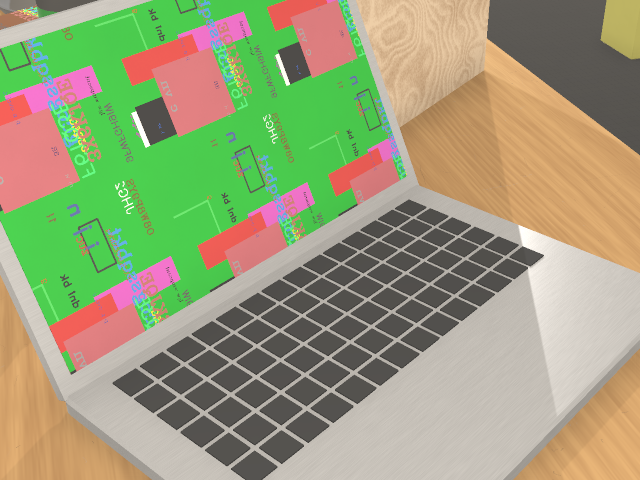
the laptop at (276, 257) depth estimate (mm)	599
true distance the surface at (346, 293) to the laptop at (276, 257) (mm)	56
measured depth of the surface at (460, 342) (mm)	532
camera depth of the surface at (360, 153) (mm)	652
